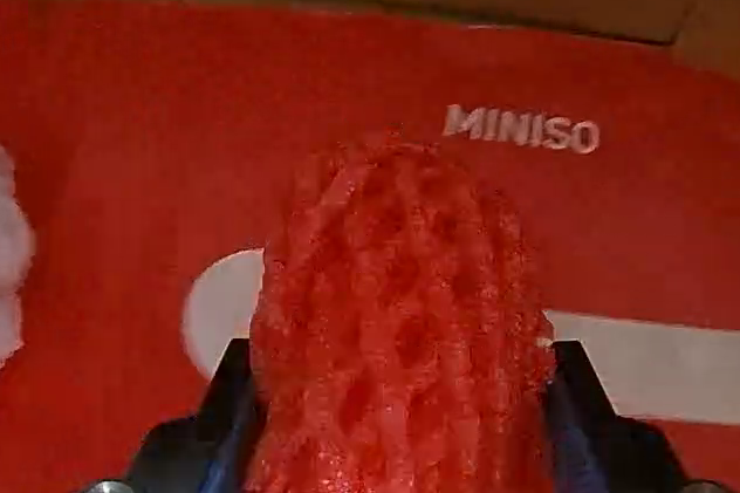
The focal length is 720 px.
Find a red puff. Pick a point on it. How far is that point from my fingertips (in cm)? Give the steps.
Where the fingertips would meet: pixel (403, 376), depth: about 12.9 cm
Red puff: pixel (399, 326), depth: about 9.3 cm
Ahead = object depth - fingertip depth = 9.3 - 12.9 = -3.6 cm
Right of the fingertips: about -0.1 cm
Down from the fingertips: about -1.7 cm
Total distance = sqrt(ahead^2 + right^2 + down^2) = sqrt((-3.6)^2 + (-0.1)^2 + (-1.7)^2) = 4.0 cm
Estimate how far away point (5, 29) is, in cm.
18.3
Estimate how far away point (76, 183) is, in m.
0.168
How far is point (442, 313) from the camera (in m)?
0.095
